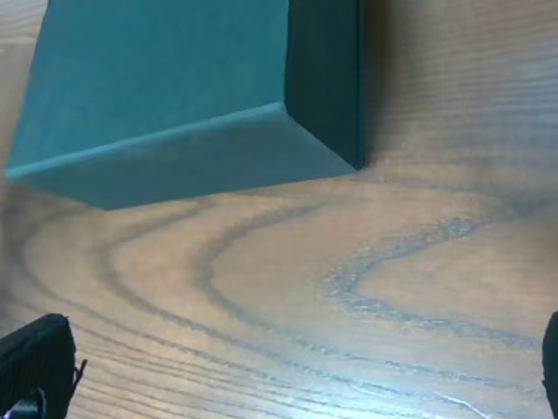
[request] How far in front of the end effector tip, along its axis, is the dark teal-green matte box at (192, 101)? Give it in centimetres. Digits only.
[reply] 14.6
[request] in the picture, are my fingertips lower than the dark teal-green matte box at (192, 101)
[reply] yes
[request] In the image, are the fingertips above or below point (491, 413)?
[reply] above
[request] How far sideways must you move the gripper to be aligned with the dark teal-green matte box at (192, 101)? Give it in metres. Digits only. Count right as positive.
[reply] -0.052
